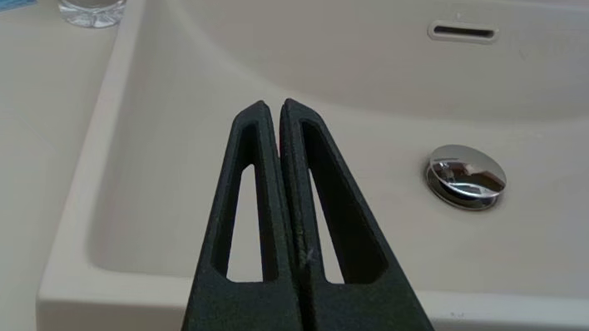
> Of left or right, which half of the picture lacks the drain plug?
Left
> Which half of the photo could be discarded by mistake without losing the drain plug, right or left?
Left
